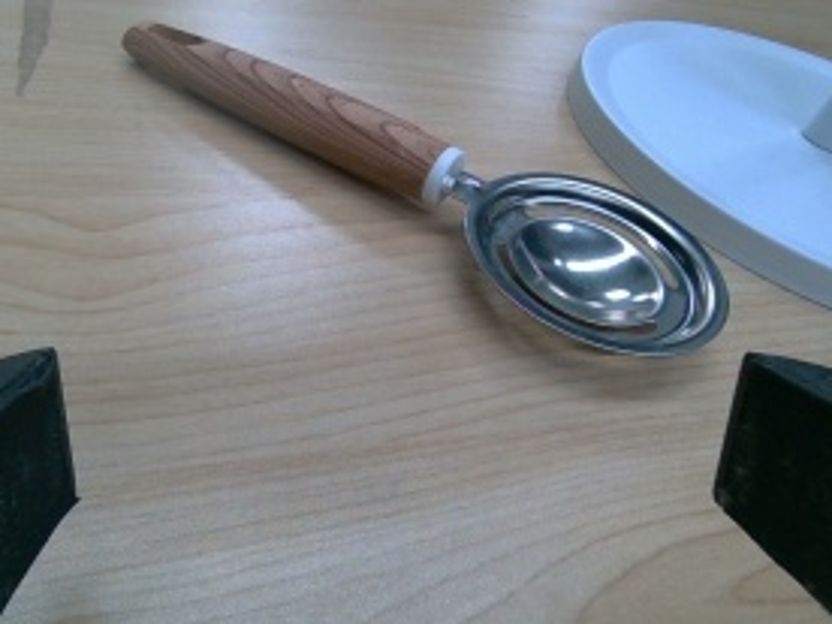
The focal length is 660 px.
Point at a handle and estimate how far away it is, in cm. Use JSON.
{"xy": [315, 116], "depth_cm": 19.3}
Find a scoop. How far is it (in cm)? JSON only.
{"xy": [595, 263], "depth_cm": 17.6}
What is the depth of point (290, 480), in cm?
13.0
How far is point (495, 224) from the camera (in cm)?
18.1
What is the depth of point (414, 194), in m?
0.189
